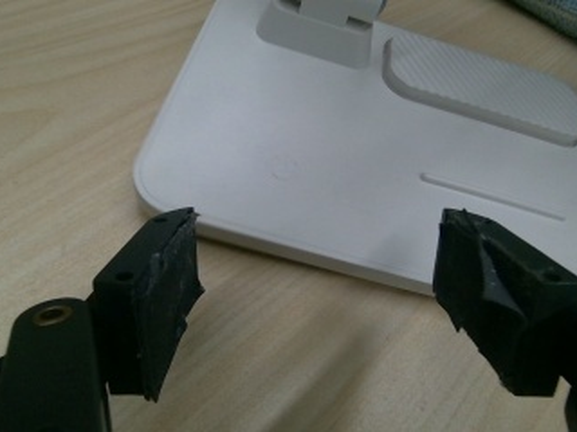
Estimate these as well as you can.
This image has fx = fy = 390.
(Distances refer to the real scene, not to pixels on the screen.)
Could you work out the distance between the spot at pixel (283, 170) and the spot at pixel (509, 344)? Tell me briefly.
Answer:
About 8.6 cm.
Between the spot at pixel (303, 58) and the spot at pixel (264, 375), what's the distance? Tell me briefly.
Answer:
I'd say 12.7 cm.
Would you say the spot at pixel (264, 38) is behind the spot at pixel (509, 344), depth-wise, from the camera's view?
Answer:
Yes.
Find the distance between the spot at pixel (264, 38) and the spot at pixel (22, 184). Tell me briefly.
Answer:
Roughly 10.9 cm.
Quick one: depth of the spot at pixel (264, 375)? Tell me briefly.
Answer:
Approximately 10.6 cm.
Estimate how far from the lens the spot at pixel (522, 119) is. Tell me briefly.
Answer:
Roughly 16.6 cm from the viewpoint.
please estimate depth for the spot at pixel (283, 170)
Tell me briefly.
Answer:
13.3 cm from the camera.
